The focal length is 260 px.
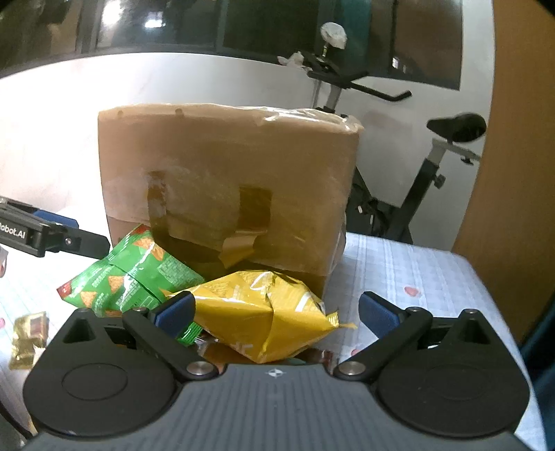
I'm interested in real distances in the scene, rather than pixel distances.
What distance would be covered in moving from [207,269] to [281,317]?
0.118 meters

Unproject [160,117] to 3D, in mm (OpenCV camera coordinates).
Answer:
(-108, -104, 208)

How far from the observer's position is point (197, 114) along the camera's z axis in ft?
0.644

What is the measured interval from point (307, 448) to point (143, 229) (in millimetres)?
283

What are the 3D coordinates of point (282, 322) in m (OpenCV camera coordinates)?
(0.004, 0.060, 0.157)

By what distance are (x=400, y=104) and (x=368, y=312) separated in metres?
1.264

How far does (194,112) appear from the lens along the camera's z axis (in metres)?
0.197

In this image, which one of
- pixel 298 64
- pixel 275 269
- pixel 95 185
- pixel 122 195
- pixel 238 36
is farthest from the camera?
pixel 298 64

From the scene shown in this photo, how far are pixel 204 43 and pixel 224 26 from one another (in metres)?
0.155

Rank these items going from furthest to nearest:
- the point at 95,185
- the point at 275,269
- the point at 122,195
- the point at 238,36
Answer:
the point at 238,36, the point at 95,185, the point at 122,195, the point at 275,269

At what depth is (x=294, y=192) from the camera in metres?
0.200

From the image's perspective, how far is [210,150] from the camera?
206mm

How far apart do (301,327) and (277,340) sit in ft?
0.066

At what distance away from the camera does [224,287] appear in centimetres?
18.2

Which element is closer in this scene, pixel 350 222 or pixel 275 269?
pixel 275 269

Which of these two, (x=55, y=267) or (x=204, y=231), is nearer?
(x=204, y=231)

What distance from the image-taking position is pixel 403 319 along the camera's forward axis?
3.28 inches

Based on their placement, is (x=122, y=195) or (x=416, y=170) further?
(x=416, y=170)

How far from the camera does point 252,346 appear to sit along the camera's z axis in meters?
0.170

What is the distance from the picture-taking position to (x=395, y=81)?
1.026 meters

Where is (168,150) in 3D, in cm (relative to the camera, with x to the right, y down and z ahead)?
(-10.1, -7.3, 21.9)

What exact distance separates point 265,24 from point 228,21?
0.781 ft

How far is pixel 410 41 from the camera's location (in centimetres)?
96.4
